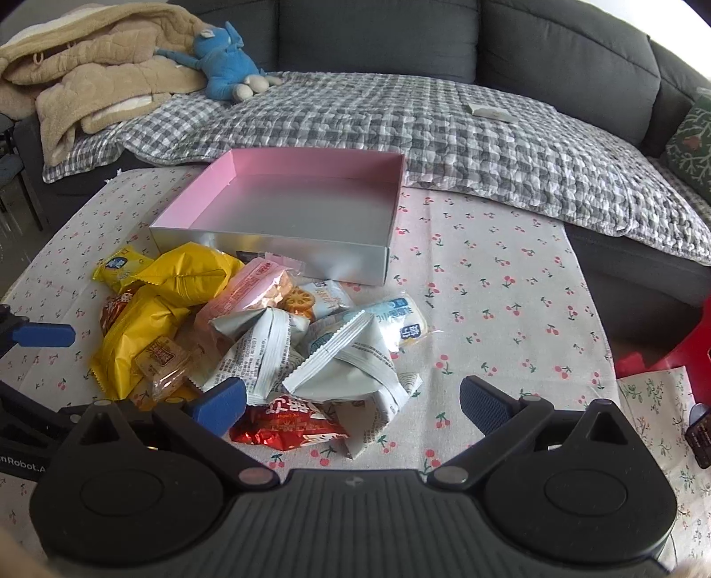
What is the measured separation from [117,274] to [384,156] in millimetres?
339

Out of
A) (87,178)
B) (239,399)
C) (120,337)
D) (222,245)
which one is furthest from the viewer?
(87,178)

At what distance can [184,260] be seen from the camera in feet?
0.683

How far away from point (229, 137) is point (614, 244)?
2.042ft

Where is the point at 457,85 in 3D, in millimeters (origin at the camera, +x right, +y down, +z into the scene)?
(252, -519, 641)

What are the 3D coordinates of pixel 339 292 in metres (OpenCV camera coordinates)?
(-0.011, -0.008, 0.279)

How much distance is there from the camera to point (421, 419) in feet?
0.704

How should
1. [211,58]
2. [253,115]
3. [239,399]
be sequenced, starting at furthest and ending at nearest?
[211,58] → [253,115] → [239,399]

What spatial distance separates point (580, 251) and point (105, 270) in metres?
0.624

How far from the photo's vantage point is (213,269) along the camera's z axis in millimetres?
206

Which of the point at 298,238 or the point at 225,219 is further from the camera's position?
the point at 225,219

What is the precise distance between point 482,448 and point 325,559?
4.3cm

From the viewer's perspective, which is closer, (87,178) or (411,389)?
(411,389)

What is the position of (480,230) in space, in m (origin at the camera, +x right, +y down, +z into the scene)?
(0.149, -0.083, 0.358)

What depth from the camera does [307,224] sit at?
1.170 ft

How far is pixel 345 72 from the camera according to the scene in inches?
28.20

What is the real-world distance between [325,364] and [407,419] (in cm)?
7.2

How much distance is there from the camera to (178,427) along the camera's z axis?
0.233 feet

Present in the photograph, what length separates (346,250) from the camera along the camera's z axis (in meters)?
0.266

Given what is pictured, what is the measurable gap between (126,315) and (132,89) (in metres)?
0.703

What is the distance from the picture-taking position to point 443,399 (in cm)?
22.4

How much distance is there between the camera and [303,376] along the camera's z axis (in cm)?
18.3

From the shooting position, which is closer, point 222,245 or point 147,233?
point 222,245
